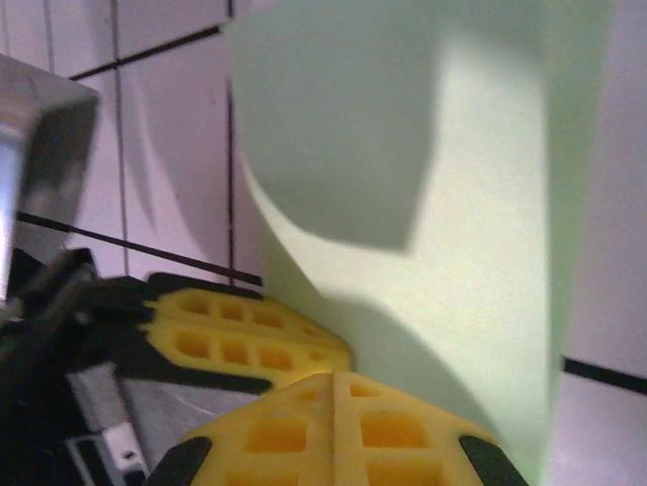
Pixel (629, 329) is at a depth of 8.6 cm.
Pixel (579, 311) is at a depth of 9.1 cm.
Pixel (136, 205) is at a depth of 22.1 cm.
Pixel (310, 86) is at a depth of 13.4 cm.
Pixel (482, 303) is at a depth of 10.5 cm.
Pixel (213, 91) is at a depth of 16.7 cm.
